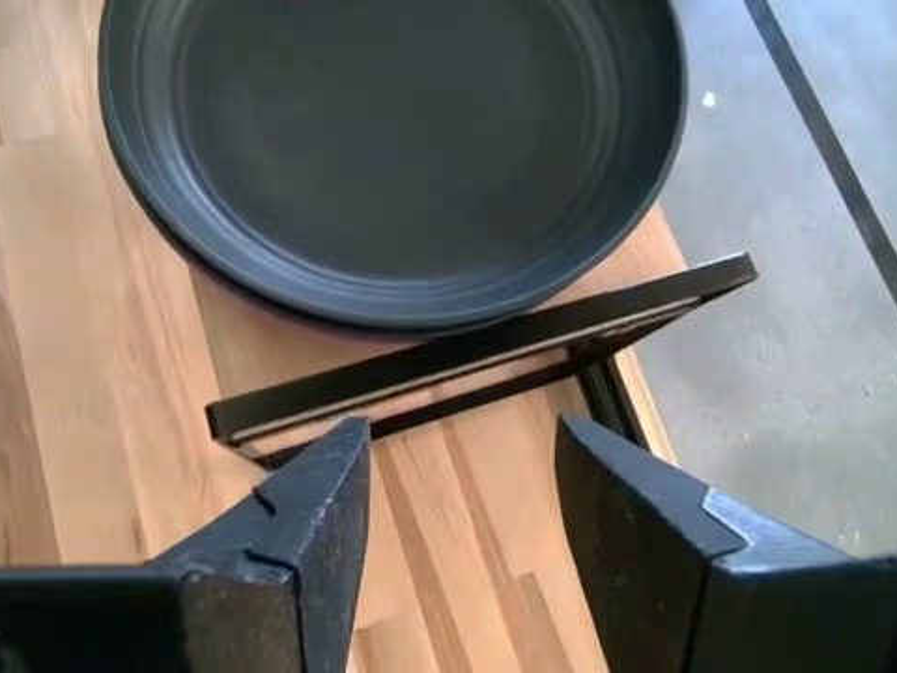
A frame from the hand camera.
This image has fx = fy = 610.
Do we move right or left to line up with the dark grey plate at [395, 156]? Answer: left
Does the hand have to go higher or lower in its camera image to point at the dark grey plate? Answer: up
How far is the dark grey plate in front of your fingers, counting only the direction they point (inches)? Answer: 5.0 inches
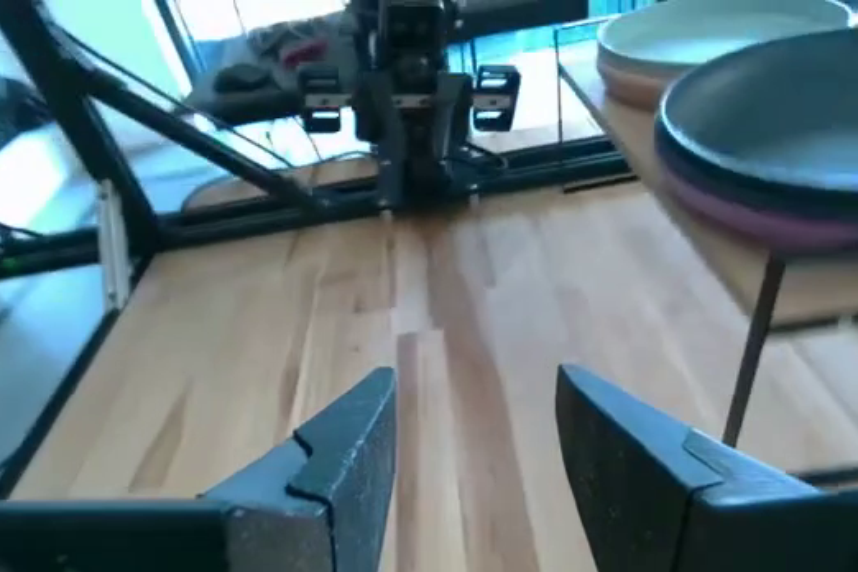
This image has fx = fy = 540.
Do we move right or left to line up with the dark grey plate at [806, 114]? Answer: right
Does the hand have to go higher or lower in its camera image to point at the dark grey plate at [806, 114]? Answer: up
How far is the dark grey plate at [806, 114] in front of your fingers, counting only the direction they point (inches)? Answer: 9.6 inches
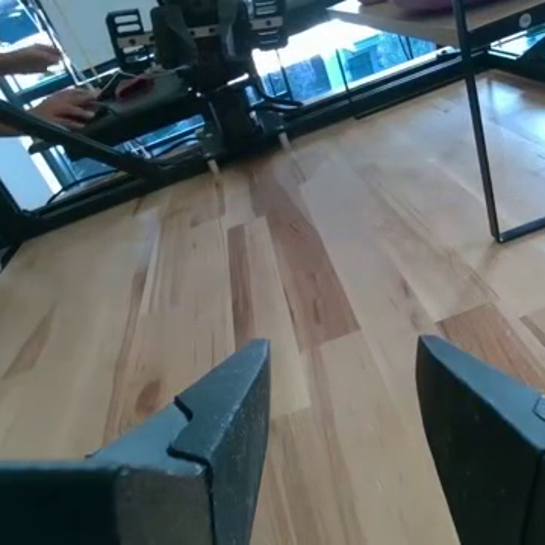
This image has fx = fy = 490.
Do we move right or left to line up with the black post at [492, 206]? Answer: right
How far is the black post at [492, 206] in front of your fingers, counting only the direction they point (inches)? Answer: 9.6 inches
